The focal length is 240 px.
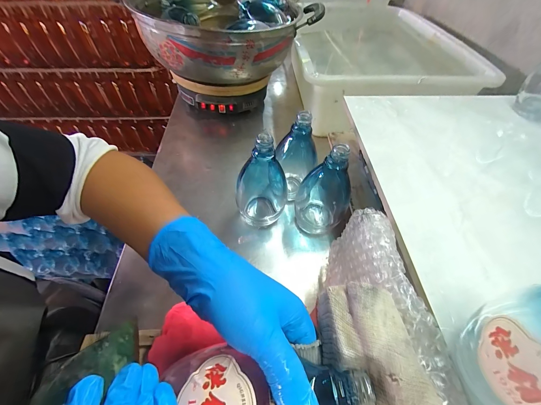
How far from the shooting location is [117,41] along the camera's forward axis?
38.16 inches

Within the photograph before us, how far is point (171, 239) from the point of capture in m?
0.192

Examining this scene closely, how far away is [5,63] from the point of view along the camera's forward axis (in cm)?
104.4

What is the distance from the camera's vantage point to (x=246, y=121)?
583 mm

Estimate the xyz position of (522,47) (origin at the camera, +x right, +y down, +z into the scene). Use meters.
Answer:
(0.542, -0.333, 0.525)

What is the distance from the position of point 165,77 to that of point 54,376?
1126 mm

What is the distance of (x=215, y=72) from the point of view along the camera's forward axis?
1.479ft

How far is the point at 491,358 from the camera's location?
0.442 ft

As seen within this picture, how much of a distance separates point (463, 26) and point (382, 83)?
1.664ft

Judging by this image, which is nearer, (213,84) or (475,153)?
(475,153)

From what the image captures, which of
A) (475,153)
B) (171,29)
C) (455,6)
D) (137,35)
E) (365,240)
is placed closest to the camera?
(365,240)

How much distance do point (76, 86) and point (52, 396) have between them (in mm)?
1397

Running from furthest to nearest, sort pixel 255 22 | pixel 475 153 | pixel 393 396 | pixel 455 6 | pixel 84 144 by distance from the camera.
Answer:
pixel 455 6
pixel 255 22
pixel 475 153
pixel 84 144
pixel 393 396

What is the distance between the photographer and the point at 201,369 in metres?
0.156

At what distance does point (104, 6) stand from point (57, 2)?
177 millimetres

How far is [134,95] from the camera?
43.78 inches

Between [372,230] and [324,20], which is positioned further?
[324,20]

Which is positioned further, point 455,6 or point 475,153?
point 455,6

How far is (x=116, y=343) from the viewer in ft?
0.521

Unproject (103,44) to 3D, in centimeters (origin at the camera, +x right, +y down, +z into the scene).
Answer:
(-67.5, -64.1, 98.6)

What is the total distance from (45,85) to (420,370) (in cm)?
162.5

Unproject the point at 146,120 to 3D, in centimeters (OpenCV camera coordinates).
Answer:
(-60.4, -39.7, 118.2)

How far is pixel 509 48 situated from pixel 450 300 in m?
0.683
